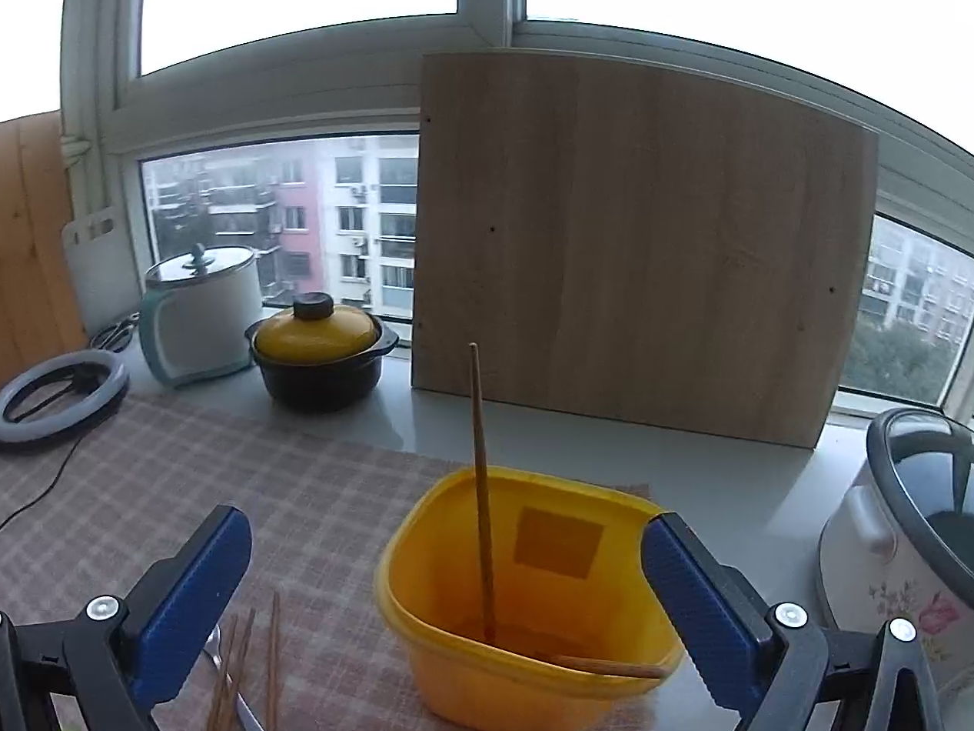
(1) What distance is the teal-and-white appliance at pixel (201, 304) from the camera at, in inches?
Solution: about 21.7 inches
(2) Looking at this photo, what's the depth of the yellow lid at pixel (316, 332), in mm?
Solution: about 523 millimetres
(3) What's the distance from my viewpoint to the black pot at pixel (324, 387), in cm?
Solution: about 52.1 centimetres
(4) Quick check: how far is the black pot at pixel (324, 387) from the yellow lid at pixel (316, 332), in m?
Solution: about 0.064 metres
